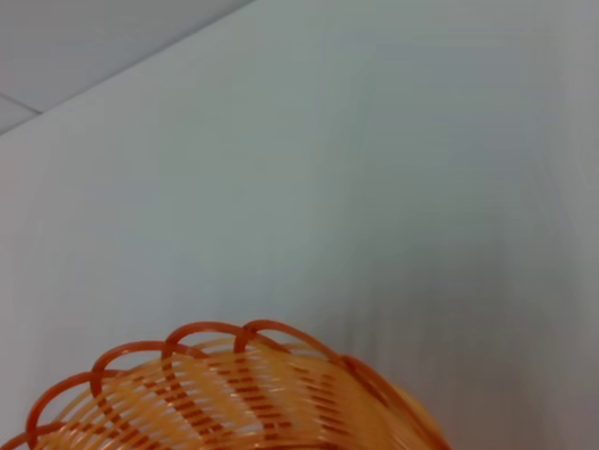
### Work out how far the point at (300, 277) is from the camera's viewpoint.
12.5 in

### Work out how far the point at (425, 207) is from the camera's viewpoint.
11.2 in

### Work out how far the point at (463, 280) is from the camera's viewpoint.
10.4 in

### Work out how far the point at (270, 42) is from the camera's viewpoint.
15.4 in

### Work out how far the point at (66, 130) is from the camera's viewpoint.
20.3 in

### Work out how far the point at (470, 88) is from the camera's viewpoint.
11.4 in

